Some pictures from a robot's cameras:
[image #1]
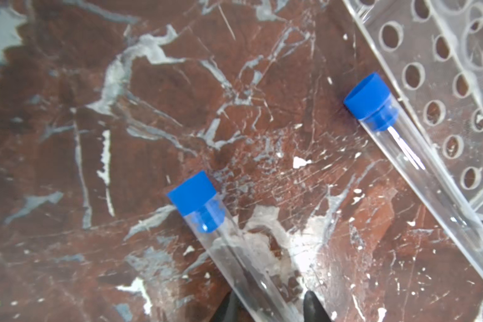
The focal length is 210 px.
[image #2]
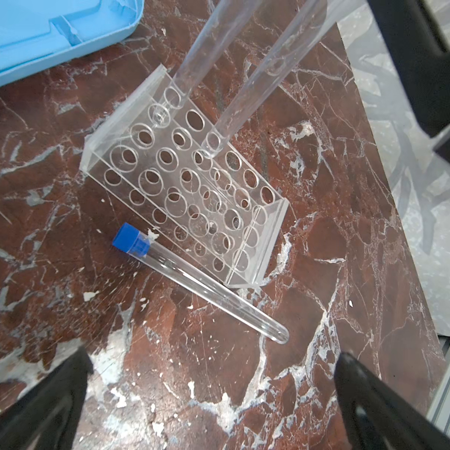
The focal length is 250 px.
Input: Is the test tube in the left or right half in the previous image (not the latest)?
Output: Right
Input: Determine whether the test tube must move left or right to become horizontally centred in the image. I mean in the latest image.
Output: Right
